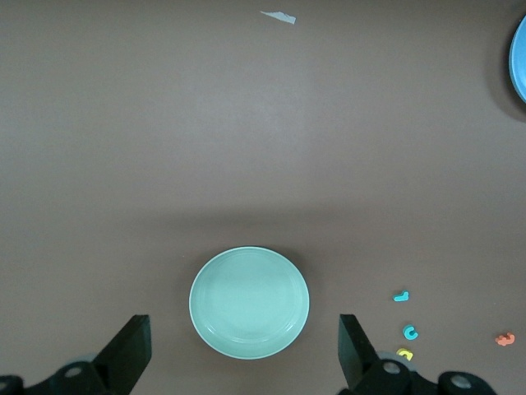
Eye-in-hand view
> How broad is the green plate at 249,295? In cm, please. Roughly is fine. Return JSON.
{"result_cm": 20}
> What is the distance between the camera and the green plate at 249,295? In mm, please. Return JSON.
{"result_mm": 546}
